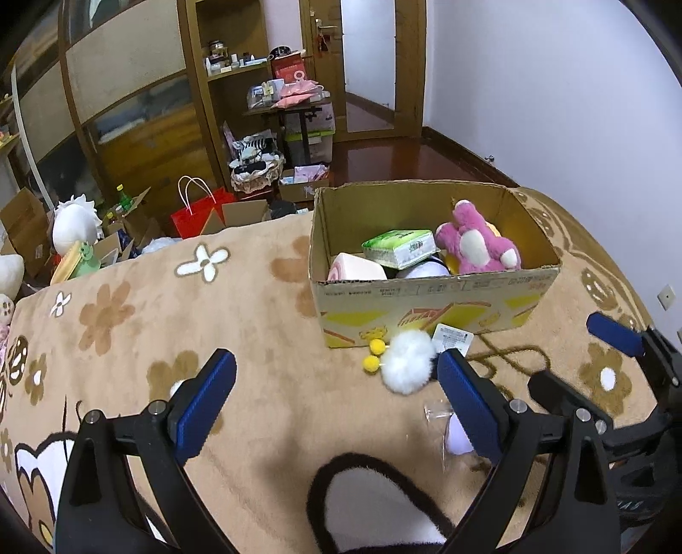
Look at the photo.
<question>which is nearer, point <409, 367> or point <463, 144></question>
<answer>point <409, 367></answer>
<question>Tell me the distance from the viewpoint to point <342, 444>. Measure in m. Digits only.</question>
<answer>0.204</answer>
<question>In three-dimensional space, how far apart are point <342, 444> and point <463, 144> (m)? Digits only.</question>
<answer>1.933</answer>
<question>If I drew a straight line from point <409, 367> to point <460, 472>, how long would it be (m)? Digits only.</question>
<answer>0.119</answer>
<question>Relative to the camera, is point <184, 349> farther off than point <460, 472>? Return a boolean.</question>
<answer>True</answer>
<question>Camera distance of point <367, 410> (m)? Digits only.</question>
<answer>0.226</answer>
